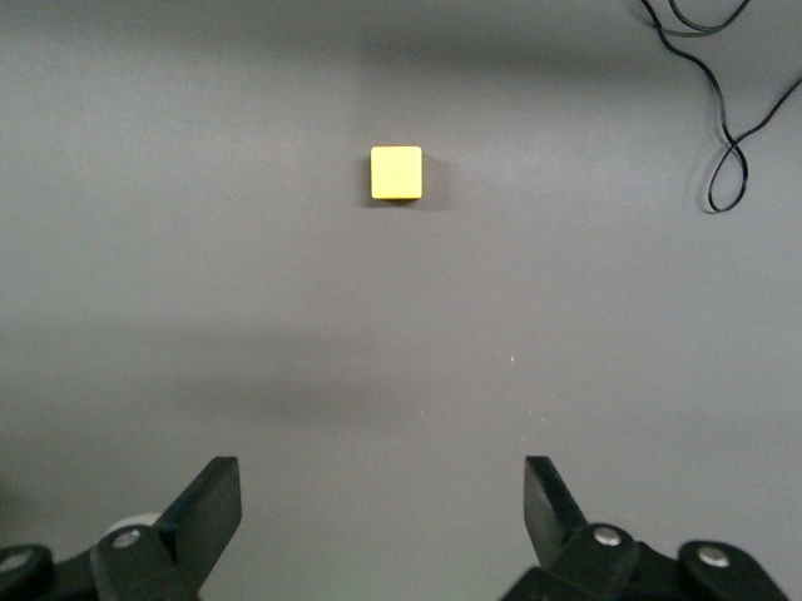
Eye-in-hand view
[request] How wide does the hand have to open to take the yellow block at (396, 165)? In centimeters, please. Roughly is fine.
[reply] 5 centimeters.
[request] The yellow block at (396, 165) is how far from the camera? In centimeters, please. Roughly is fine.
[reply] 48 centimeters.
